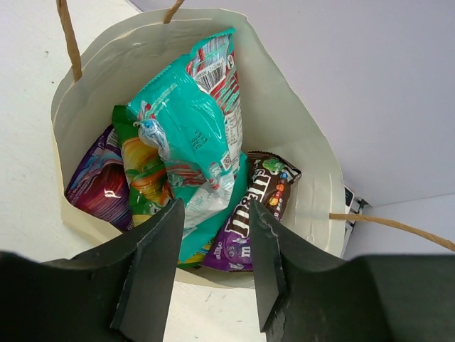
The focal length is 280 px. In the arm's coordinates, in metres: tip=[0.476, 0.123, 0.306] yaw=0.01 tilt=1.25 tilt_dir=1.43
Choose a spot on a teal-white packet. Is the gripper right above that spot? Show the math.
Teal-white packet: pixel (193, 121)
Where the gripper would land: (141, 245)
Gap right in the picture: about -0.008 m, ignoring height (the point only appears right of the landing spot because of the viewpoint)
Gap up in the picture: about 0.060 m
Picture right, in the arm's axes = (cos(yaw), sin(yaw)) = (cos(0.01), sin(0.01)) = (1.000, 0.010)
Picture up, in the arm's axes = (-sin(yaw), cos(yaw)) = (-0.010, 1.000)
Move = gap right * picture right + gap up * picture up = -0.008 * (1.000, 0.010) + 0.060 * (-0.010, 1.000) = (-0.009, 0.060) m
Target = tip + move = (0.476, 0.123) + (-0.009, 0.060) = (0.467, 0.183) m
Length of the move = sqrt((-0.009)^2 + 0.060^2) = 0.061 m
Lined up (within 0.02 m)? 0.061 >= 0.02, so no
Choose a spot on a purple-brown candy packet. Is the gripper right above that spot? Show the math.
Purple-brown candy packet: pixel (239, 229)
Where the gripper would land: (141, 245)
Gap right in the picture: about 0.058 m
Gap up in the picture: about 0.001 m
Picture right, in the arm's axes = (cos(yaw), sin(yaw)) = (cos(0.01), sin(0.01)) = (1.000, 0.010)
Picture up, in the arm's axes = (-sin(yaw), cos(yaw)) = (-0.010, 1.000)
Move = gap right * picture right + gap up * picture up = 0.058 * (1.000, 0.010) + 0.001 * (-0.010, 1.000) = (0.058, 0.002) m
Target = tip + move = (0.476, 0.123) + (0.058, 0.002) = (0.534, 0.125) m
Length of the move = sqrt(0.058^2 + 0.002^2) = 0.058 m
Lined up (within 0.02 m)? 0.058 >= 0.02, so no
